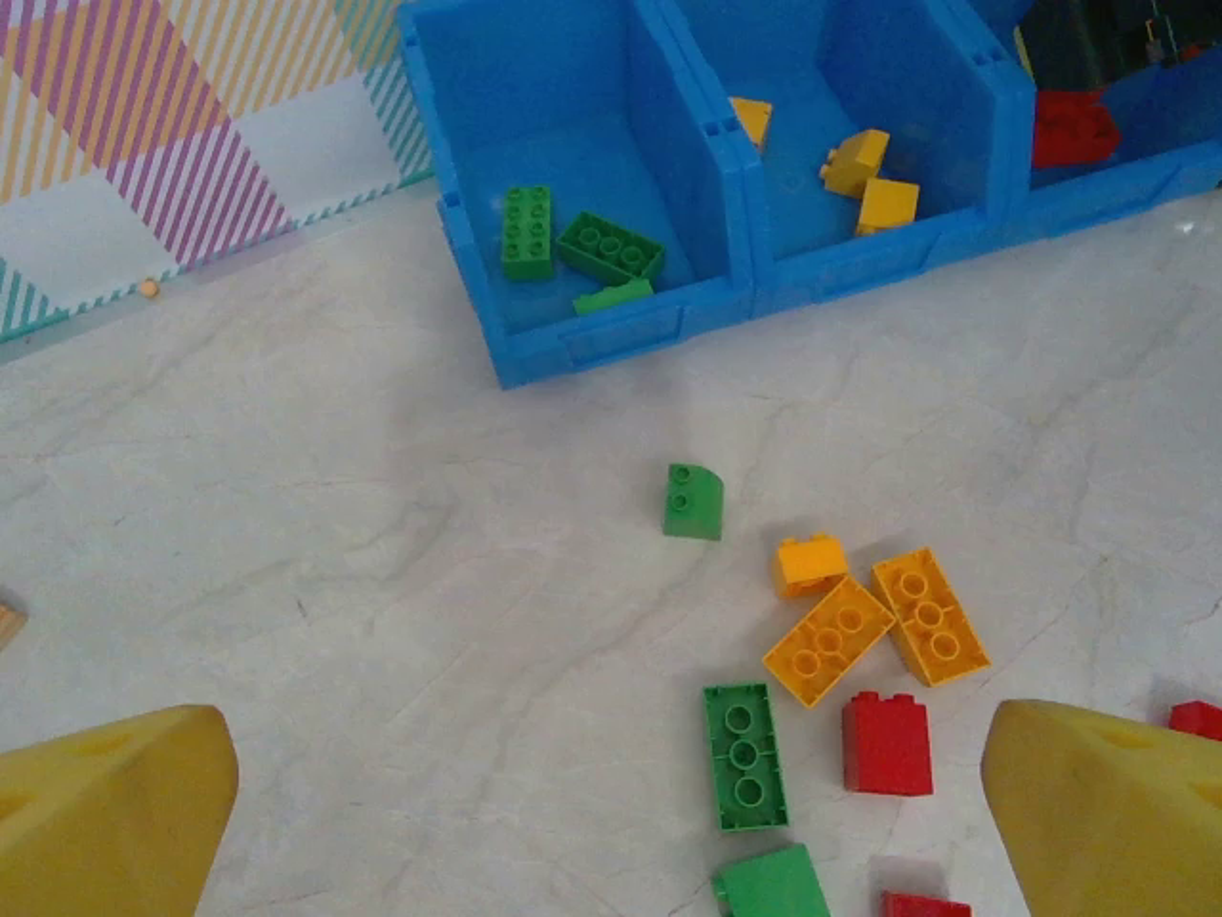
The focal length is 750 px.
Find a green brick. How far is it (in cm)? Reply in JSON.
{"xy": [749, 784], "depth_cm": 34.3}
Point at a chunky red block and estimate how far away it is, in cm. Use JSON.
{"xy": [888, 759], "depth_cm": 33.1}
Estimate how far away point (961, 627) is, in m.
0.365
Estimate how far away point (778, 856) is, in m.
0.318
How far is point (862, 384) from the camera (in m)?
0.448
